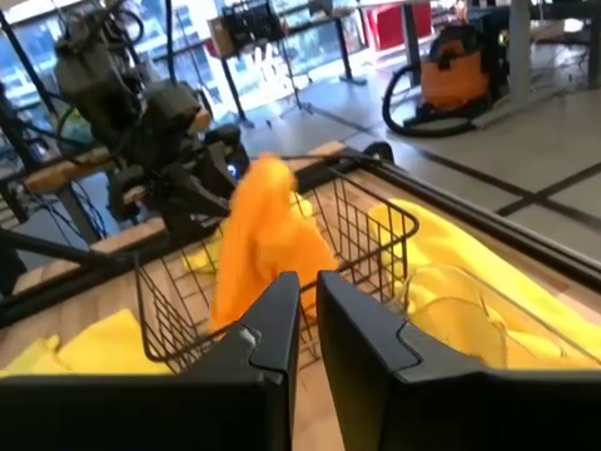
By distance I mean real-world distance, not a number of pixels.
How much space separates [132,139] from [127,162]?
0.024 m

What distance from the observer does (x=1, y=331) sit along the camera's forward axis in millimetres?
565

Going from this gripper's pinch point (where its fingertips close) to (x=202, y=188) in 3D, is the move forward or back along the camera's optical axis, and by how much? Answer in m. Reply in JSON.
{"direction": "forward", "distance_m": 0.294}

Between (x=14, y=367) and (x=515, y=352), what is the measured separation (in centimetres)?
51.0

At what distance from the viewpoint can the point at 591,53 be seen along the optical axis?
2797 mm

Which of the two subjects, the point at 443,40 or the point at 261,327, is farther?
the point at 443,40

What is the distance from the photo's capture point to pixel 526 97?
2.749 m

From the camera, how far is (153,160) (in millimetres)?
391

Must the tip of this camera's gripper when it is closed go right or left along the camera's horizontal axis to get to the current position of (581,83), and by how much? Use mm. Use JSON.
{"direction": "right", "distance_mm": 1789}

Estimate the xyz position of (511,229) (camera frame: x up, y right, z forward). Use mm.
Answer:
(-5, 239, 478)

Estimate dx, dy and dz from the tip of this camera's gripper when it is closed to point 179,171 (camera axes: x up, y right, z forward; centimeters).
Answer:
(7.2, -12.3, 28.5)

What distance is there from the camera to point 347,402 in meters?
0.080

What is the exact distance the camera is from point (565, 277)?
417mm

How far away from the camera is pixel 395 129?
9.194 feet

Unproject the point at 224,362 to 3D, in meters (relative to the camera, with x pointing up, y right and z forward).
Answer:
(-0.020, -0.011, 0.060)

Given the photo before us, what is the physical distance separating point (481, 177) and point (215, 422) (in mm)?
2267

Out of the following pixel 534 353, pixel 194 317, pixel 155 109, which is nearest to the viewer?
pixel 534 353

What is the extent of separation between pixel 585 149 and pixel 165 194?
2.271 m

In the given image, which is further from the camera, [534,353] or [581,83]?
[581,83]

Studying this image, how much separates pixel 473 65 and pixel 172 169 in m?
2.920

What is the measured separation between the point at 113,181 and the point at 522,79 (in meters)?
3.111

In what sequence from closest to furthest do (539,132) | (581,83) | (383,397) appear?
(383,397), (539,132), (581,83)

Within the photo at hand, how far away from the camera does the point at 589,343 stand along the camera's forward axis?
33.0cm

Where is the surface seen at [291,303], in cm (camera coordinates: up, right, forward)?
(-1.6, -0.2, 8.4)

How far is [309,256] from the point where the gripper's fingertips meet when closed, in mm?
248

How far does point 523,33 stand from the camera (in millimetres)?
2667
